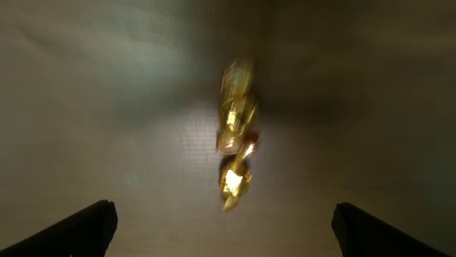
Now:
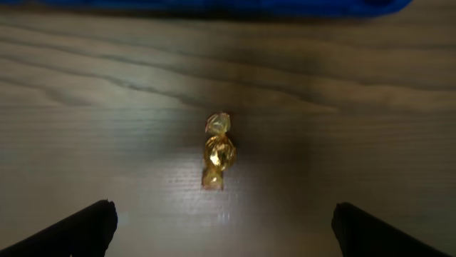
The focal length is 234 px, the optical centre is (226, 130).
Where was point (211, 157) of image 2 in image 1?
[230, 115]
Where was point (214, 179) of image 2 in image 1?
[232, 141]
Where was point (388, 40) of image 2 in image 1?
out of view
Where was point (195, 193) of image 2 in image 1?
[209, 155]
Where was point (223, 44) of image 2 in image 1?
out of view
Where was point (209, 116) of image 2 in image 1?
[228, 62]
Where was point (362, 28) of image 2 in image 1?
out of view
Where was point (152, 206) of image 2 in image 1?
[159, 167]
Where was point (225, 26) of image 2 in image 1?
out of view
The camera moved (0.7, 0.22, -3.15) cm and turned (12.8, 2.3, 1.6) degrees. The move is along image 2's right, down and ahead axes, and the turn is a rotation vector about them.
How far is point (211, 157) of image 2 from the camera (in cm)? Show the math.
Same point in image 1: (230, 115)
Lens distortion: small
Corrected for the turn = (230, 115) rotated by (-12.8, -2.3, -1.6) degrees = (221, 168)
Disparity in y = 168 - 157 = 11 px
Pixels from centre = 168 - 130 = 38 px
Depth = (focal length · move down - pixels from centre · move ahead) / disparity = (234 · 0.22 - 38 · (-3.15)) / 11 = (51.48 - (-119.7)) / 11 = 171.18 / 11 = 15.6 cm
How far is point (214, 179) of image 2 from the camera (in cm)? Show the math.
Same point in image 1: (232, 141)
Lens distortion: small
Corrected for the turn = (232, 141) rotated by (-12.8, -2.3, -1.6) degrees = (224, 195)
Disparity in y = 195 - 179 = 16 px
Pixels from centre = 195 - 130 = 65 px
Depth = (focal length · move down - pixels from centre · move ahead) / disparity = (234 · 0.22 - 65 · (-3.15)) / 16 = (51.48 - (-204.75)) / 16 = 256.23 / 16 = 16.0 cm
